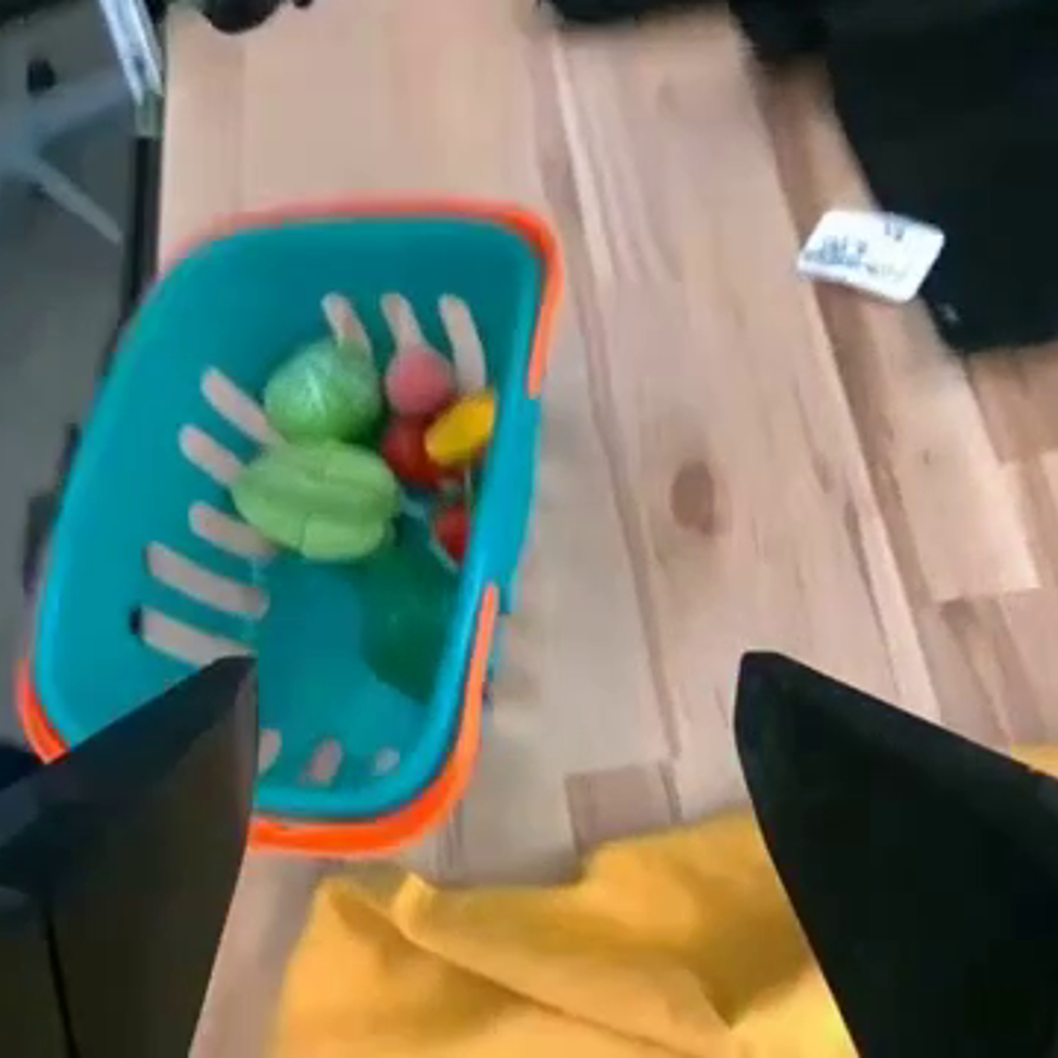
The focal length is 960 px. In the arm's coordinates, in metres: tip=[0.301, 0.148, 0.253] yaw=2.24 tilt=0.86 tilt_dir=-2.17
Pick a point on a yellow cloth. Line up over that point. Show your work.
Yellow cloth: at (645, 959)
Where the gripper would land: (688, 887)
Gap right in the picture ~ -0.015 m
Gap up in the picture ~ -0.022 m
Picture right, in the arm's axes = (cos(yaw), sin(yaw)) = (cos(2.24), sin(2.24)) = (-0.620, 0.784)
Picture up, in the arm's axes = (-sin(yaw), cos(yaw)) = (-0.784, -0.620)
Move = gap right * picture right + gap up * picture up = -0.015 * (-0.620, 0.784) + (-0.022) * (-0.784, -0.620) = (0.027, 0.002) m
Target = tip + move = (0.301, 0.148) + (0.027, 0.002) = (0.328, 0.150) m
Distance to move = sqrt(0.027**2 + 0.002**2) = 0.027 m
Lined up before moving (within 0.02 m)? 0.027 >= 0.02, so no
